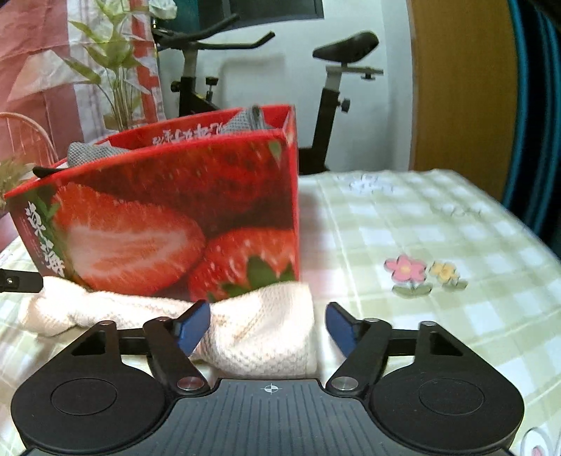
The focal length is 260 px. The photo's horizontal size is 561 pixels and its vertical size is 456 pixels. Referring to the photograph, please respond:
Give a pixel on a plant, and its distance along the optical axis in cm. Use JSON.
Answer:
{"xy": [116, 70], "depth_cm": 61.4}

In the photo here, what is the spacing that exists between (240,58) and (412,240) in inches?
48.37

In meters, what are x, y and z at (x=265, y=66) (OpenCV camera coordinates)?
(-0.012, -0.846, 1.030)

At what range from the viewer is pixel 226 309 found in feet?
0.56

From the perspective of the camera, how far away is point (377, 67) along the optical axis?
892 mm

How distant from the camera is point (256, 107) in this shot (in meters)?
0.22

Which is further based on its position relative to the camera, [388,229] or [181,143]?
[388,229]

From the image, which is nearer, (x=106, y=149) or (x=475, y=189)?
(x=106, y=149)

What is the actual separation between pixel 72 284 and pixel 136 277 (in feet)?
0.29

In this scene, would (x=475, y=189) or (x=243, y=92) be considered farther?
(x=243, y=92)

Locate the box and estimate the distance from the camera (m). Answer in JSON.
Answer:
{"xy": [168, 218], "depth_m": 0.163}

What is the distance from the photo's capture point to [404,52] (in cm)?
59.4

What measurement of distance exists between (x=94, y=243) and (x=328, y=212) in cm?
26.1

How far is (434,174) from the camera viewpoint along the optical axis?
0.42 m

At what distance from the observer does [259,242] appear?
0.551 ft

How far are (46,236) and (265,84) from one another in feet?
3.90

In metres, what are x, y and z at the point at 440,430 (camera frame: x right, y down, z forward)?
(0.035, 0.038, 0.035)

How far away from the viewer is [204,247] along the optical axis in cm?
17.4

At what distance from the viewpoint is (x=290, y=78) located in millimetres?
1036
